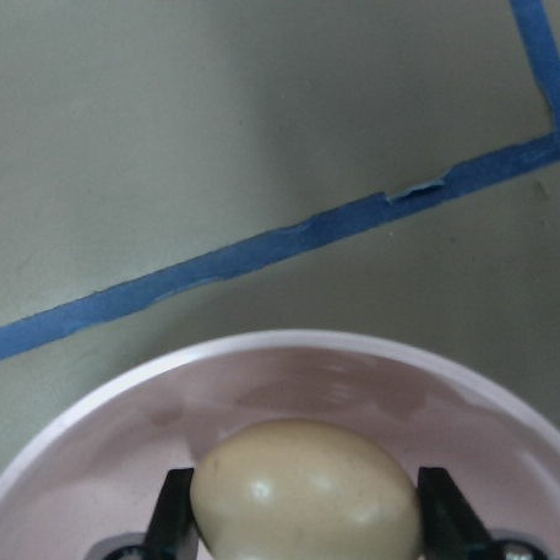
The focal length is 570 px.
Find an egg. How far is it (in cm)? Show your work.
Position in the image: (304, 505)
Opposite edges: (191, 503), (417, 503)
Span in the image = 417 − 191 = 226 px
Real span ≈ 5.3 cm
Depth = focal length × real span ÷ span in the image = 570 × 5.3 ÷ 226 = 13.4 cm
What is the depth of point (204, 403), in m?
0.173
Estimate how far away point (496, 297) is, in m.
0.181
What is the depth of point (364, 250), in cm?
18.0
